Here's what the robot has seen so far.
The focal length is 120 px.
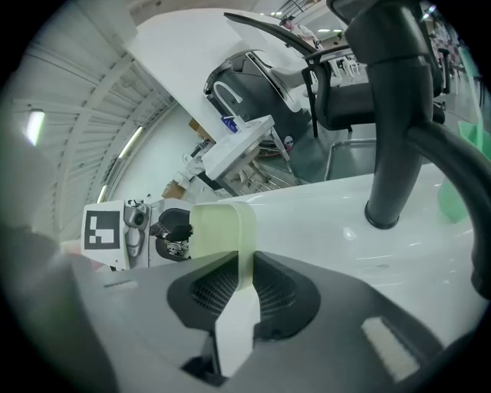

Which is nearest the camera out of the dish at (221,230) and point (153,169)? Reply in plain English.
Of the two, the dish at (221,230) and point (153,169), the one nearest the camera is the dish at (221,230).
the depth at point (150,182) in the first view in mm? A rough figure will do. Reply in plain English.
Point (150,182) in the first view sits 3792 mm from the camera.
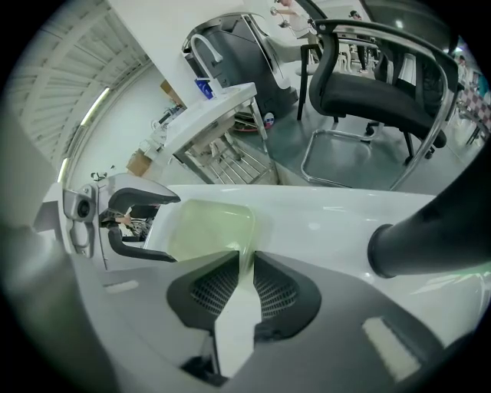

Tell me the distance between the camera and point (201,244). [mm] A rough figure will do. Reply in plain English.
From the viewpoint of this photo, point (201,244) is 128 mm away.
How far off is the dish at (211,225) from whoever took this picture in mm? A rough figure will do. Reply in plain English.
The camera is separated from the dish at (211,225) by 132 mm.
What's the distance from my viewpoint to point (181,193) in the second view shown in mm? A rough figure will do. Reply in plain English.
Point (181,193) in the second view shown lies at roughly 175 mm from the camera.
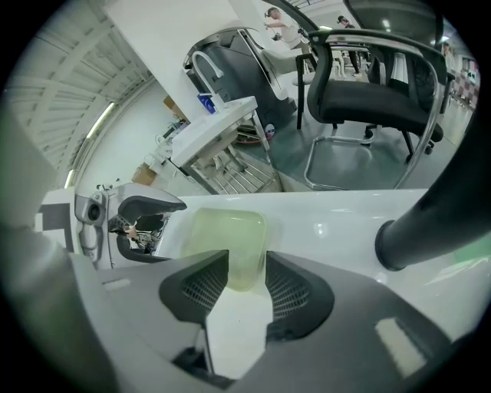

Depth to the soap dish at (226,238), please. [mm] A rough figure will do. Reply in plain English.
The camera's distance to the soap dish at (226,238) comes out to 127 mm.
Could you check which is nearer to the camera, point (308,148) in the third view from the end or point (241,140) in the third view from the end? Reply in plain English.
Between point (308,148) in the third view from the end and point (241,140) in the third view from the end, the one closer to the camera is point (241,140) in the third view from the end.
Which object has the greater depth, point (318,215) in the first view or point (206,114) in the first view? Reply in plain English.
Checking point (318,215) in the first view against point (206,114) in the first view, the farther from the camera turns out to be point (206,114) in the first view.
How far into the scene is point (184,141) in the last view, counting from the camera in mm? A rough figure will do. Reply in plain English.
Along the camera's viewing axis, point (184,141) in the last view is 570 mm out.
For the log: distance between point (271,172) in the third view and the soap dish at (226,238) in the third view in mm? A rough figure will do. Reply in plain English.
The estimated distance from the soap dish at (226,238) in the third view to point (271,172) in the third view is 746 mm.
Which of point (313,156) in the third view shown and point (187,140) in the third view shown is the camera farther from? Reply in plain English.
Of point (313,156) in the third view shown and point (187,140) in the third view shown, the one sitting further away is point (313,156) in the third view shown.
